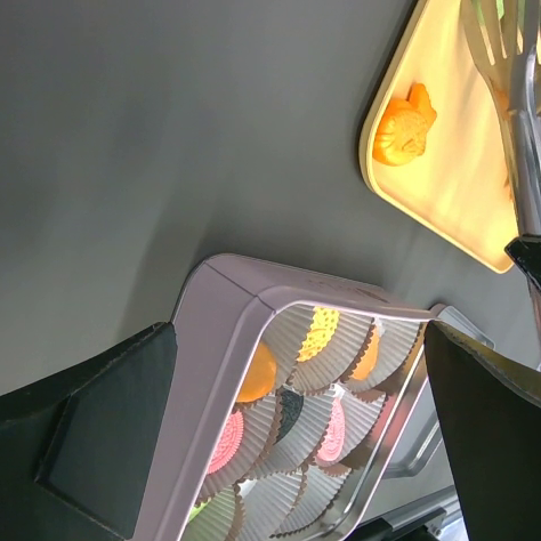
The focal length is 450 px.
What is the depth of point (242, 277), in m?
0.205
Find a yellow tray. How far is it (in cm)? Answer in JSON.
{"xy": [453, 188], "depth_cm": 35.1}
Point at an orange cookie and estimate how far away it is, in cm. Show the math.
Position in the image: (258, 385)
Edges: (251, 401), (271, 351)
Apparent span = √((271 - 251)² + (401 - 351)²) = 54 px
True span ≈ 2.7 cm
Depth = focal length × true span / apparent span = 450 × 2.7 / 54 = 22.5 cm
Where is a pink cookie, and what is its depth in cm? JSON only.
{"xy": [331, 447], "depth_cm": 31.0}
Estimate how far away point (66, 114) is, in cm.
15.6
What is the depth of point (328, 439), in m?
0.304
